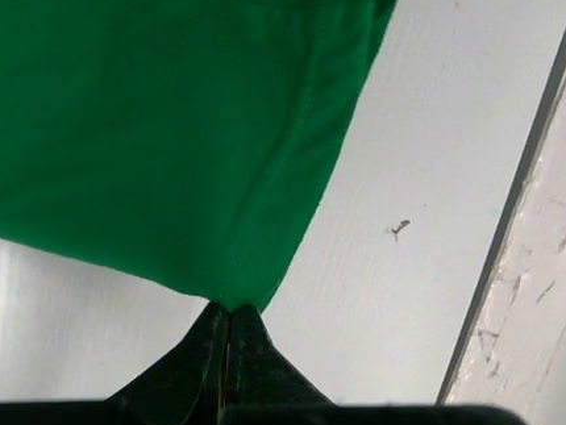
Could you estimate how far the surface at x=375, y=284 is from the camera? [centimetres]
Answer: 29.2 cm
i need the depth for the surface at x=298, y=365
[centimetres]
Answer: 28.2 cm
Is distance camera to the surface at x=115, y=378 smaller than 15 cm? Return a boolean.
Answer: False
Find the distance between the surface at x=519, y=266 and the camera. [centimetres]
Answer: 33.6 cm
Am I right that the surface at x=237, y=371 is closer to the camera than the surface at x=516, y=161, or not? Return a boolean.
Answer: True
